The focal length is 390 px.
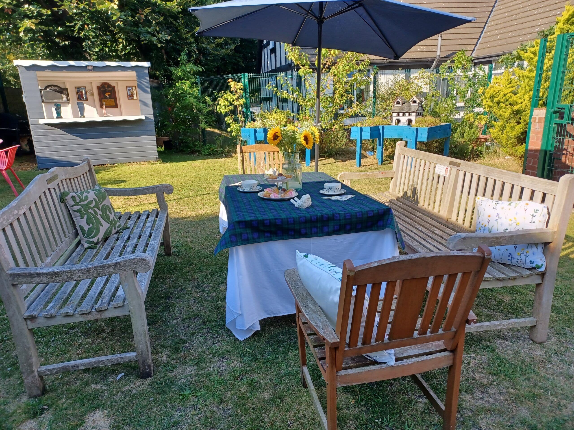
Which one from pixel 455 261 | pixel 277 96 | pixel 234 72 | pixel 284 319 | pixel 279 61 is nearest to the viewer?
pixel 455 261

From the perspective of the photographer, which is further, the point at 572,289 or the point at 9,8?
the point at 9,8

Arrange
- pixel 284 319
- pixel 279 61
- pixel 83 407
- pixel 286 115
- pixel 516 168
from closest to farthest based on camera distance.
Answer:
1. pixel 83 407
2. pixel 284 319
3. pixel 516 168
4. pixel 286 115
5. pixel 279 61

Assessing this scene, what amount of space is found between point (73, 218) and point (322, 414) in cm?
248

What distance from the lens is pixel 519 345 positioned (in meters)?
2.63

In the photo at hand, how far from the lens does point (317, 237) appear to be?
2719 millimetres

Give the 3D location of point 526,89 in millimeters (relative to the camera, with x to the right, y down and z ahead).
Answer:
(4746, -2487, 7699)

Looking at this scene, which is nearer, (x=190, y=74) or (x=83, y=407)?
(x=83, y=407)

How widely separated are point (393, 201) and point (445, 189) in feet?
2.40

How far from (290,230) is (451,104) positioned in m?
8.75

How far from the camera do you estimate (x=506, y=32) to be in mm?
11539

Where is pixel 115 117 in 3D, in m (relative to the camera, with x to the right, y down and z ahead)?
(-4.15, -2.38, 9.43)

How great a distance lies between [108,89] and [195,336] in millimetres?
9707

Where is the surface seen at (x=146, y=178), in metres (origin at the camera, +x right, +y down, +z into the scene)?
(-2.95, -0.77, 8.16)

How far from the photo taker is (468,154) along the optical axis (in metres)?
9.30

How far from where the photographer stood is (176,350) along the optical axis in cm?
264

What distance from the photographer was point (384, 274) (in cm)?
143

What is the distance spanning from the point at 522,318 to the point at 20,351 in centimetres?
309

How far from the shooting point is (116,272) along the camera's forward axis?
6.99ft

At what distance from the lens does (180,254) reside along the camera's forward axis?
4258 mm

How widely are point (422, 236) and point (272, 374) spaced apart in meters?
1.60

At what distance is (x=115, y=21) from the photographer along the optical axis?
1256 cm
